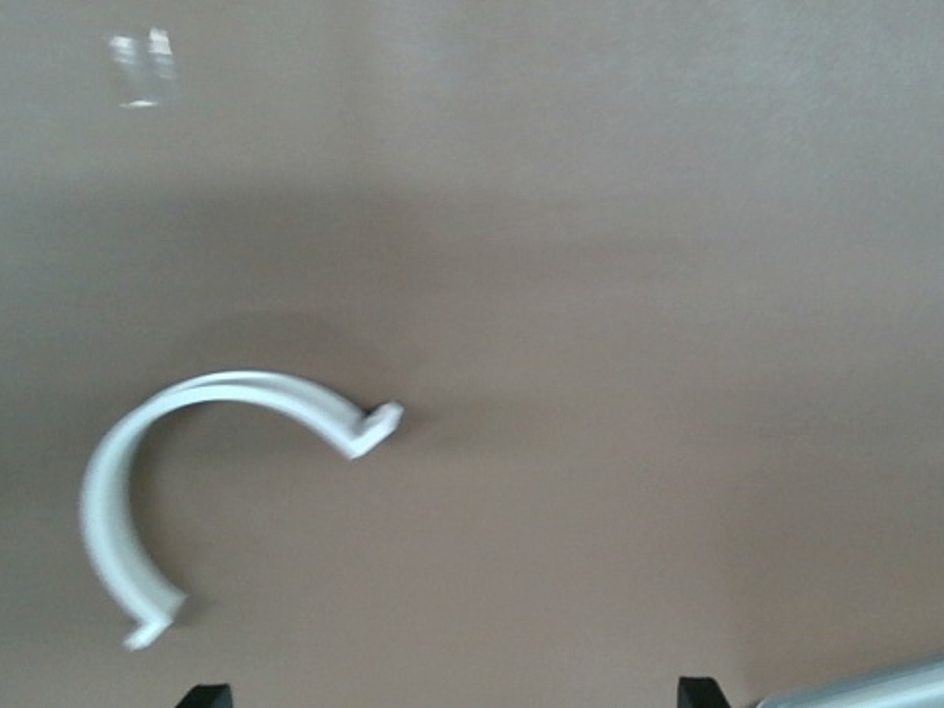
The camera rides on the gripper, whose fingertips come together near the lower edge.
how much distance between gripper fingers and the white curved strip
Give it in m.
0.229
